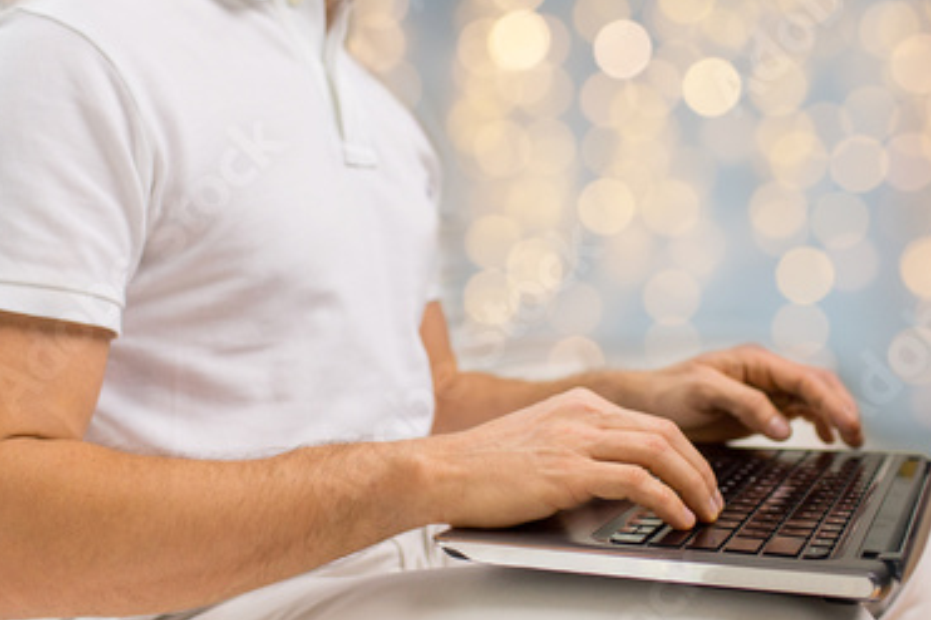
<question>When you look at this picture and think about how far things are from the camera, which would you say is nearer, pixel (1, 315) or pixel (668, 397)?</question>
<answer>Pixel (1, 315) is in front.</answer>
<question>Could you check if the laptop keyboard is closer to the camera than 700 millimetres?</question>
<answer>no</answer>
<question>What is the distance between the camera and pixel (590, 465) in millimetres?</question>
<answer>Roughly 817 millimetres from the viewpoint.</answer>
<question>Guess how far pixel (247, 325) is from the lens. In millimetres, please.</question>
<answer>Looks like 949 millimetres.</answer>
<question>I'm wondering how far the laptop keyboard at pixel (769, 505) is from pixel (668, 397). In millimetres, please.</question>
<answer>About 256 millimetres apart.</answer>
